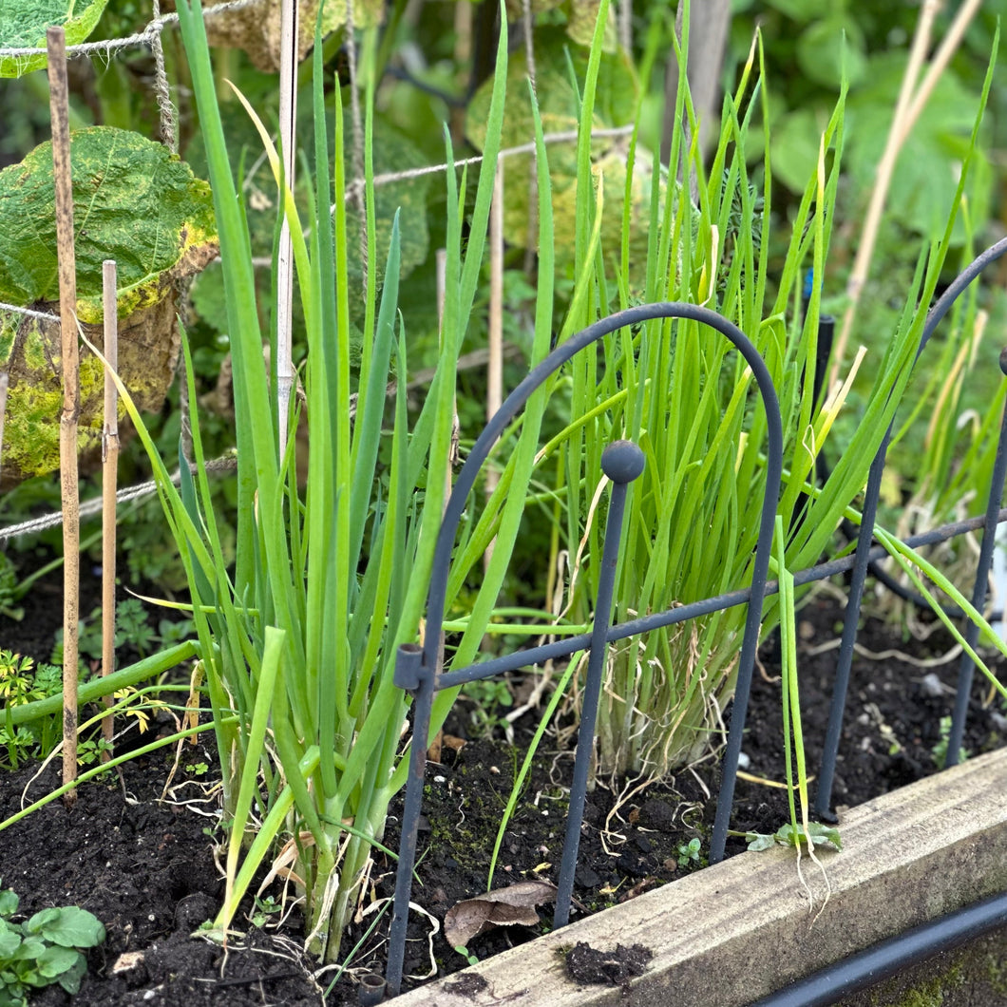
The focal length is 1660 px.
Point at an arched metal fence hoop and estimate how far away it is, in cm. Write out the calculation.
Position in the image: (622, 472)
Edge pixels: (396, 991), (708, 312)
Apparent size = sqrt((708 - 396)**2 + (991 - 312)**2) = 747 px
True size ~ 34.9 cm
Distance from the camera = focal length * true size / apparent size = 1660 * 34.9 / 747 = 77.6 cm
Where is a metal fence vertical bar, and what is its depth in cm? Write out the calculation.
Position in the image: (621, 477)
Edge pixels: (560, 924), (625, 441)
Apparent size = sqrt((625 - 560)**2 + (924 - 441)**2) = 487 px
True size ~ 24.1 cm
Distance from the camera = focal length * true size / apparent size = 1660 * 24.1 / 487 = 82.1 cm
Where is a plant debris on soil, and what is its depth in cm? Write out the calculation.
Position in the image: (606, 965)
Edge pixels: (566, 966), (653, 957)
Apparent size = sqrt((653 - 566)**2 + (966 - 957)**2) = 87 px
True size ~ 4.3 cm
Distance from the camera = focal length * true size / apparent size = 1660 * 4.3 / 87 = 82.0 cm
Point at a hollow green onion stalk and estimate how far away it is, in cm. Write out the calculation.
Position in the image: (711, 416)
Edge pixels: (644, 772), (759, 41)
Apparent size = sqrt((759 - 644)**2 + (772 - 41)**2) = 740 px
True size ~ 40.5 cm
Distance from the camera = focal length * true size / apparent size = 1660 * 40.5 / 740 = 90.9 cm
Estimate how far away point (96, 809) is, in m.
0.894
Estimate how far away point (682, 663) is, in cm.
95.6
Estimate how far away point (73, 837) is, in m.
0.873
